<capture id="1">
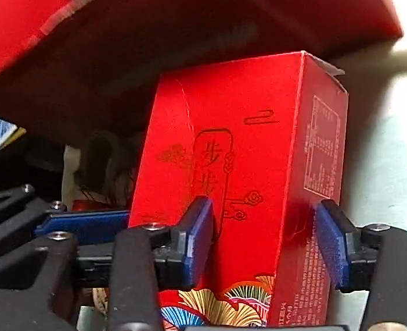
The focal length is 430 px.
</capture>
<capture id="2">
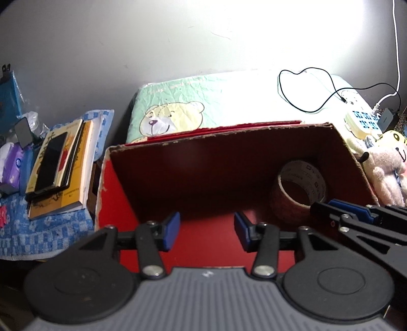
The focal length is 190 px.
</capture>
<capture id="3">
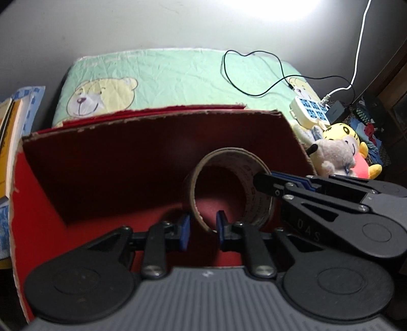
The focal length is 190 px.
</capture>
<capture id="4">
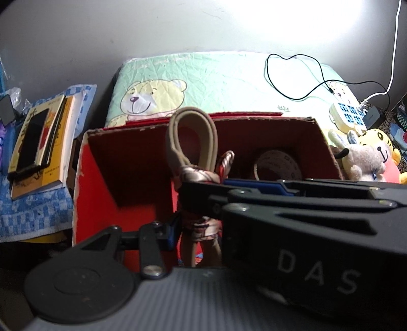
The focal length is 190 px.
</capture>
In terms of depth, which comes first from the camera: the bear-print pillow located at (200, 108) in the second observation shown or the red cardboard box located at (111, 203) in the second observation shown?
the red cardboard box
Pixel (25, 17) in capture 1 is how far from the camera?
around 364 mm
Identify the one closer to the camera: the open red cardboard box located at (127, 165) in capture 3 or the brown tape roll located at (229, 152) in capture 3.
the brown tape roll
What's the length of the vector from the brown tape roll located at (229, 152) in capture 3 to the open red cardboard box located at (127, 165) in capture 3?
around 122 mm
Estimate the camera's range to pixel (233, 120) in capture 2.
around 420 mm
